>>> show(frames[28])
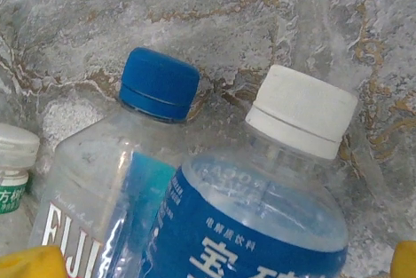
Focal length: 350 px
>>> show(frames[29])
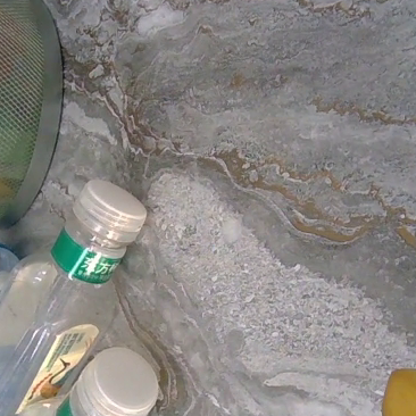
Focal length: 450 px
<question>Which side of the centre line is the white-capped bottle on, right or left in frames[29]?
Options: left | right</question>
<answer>left</answer>
